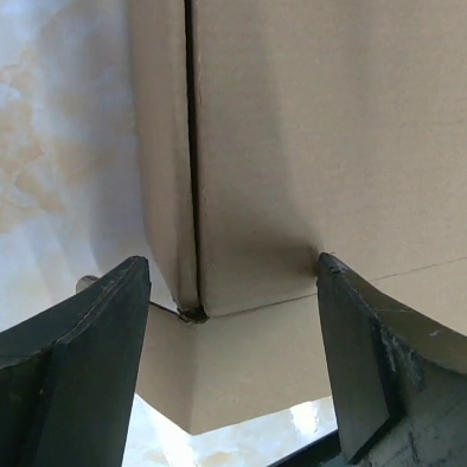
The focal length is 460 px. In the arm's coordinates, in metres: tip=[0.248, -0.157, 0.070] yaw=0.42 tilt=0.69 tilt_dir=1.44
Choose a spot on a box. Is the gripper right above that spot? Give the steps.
Box: pixel (369, 94)
Spot straight below the gripper: (231, 267)
Gap right in the image ≈ 0.043 m
Gap up in the image ≈ 0.053 m
Image right, in the arm's axes = (cos(yaw), sin(yaw)) = (cos(0.42), sin(0.42)) = (0.913, 0.408)
Image up, in the arm's axes = (-sin(yaw), cos(yaw)) = (-0.408, 0.913)
Move = gap right × image right + gap up × image up = 0.043 × (0.913, 0.408) + 0.053 × (-0.408, 0.913) = (0.018, 0.066) m
Goal = tip + move = (0.248, -0.157) + (0.018, 0.066) = (0.266, -0.091) m
Distance to move = √(0.018² + 0.066²) = 0.068 m
Lined up (within 0.02 m)? 0.068 ≥ 0.02, so no
